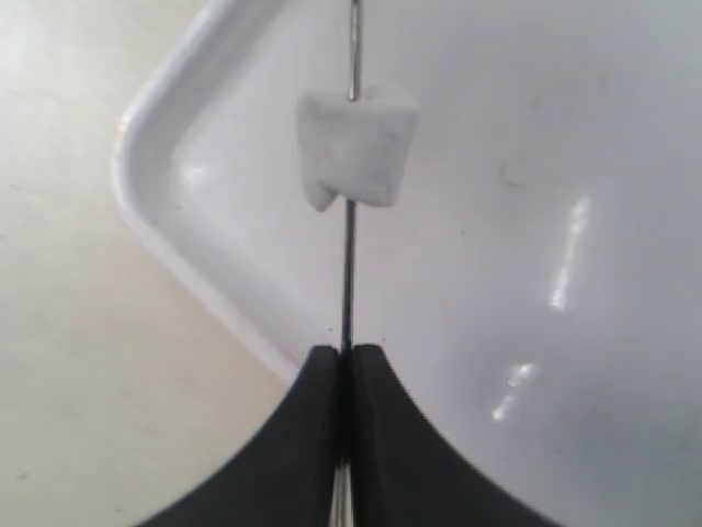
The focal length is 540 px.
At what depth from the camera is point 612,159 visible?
0.16 meters

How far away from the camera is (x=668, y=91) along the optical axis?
153 millimetres

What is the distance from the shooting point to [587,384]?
0.538ft

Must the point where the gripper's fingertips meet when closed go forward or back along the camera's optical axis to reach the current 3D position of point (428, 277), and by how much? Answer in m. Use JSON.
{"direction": "forward", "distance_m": 0.049}

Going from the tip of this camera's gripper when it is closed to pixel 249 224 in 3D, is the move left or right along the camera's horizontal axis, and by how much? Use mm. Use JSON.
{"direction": "left", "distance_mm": 32}

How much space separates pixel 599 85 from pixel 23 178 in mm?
190

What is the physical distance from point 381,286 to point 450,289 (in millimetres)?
22

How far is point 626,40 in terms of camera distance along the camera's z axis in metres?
0.15

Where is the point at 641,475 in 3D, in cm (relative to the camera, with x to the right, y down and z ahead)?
(8.7, 7.0, 16.3)

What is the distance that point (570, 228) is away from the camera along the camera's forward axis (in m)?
0.16

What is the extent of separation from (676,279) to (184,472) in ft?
0.56

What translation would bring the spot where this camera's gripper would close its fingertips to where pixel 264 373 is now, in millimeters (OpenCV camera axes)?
(-28, 13, 61)

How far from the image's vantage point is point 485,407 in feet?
0.56

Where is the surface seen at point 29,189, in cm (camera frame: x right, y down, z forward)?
(-11.2, -1.8, 19.0)

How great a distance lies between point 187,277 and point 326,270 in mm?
46

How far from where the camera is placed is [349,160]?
0.10m

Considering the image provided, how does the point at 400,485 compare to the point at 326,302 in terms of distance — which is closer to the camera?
the point at 400,485

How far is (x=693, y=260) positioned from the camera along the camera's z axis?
0.16 meters

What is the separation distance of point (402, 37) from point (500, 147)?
0.145ft

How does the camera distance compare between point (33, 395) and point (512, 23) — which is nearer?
point (512, 23)

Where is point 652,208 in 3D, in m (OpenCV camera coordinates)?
(0.087, -0.009, 0.156)

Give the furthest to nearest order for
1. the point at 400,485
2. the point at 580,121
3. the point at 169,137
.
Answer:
the point at 169,137 → the point at 580,121 → the point at 400,485

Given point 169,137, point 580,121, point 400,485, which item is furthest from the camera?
point 169,137

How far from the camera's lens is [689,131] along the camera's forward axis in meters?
0.15

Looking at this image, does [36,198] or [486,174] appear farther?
[36,198]

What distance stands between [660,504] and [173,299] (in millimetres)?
166

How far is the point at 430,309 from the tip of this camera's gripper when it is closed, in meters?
0.06
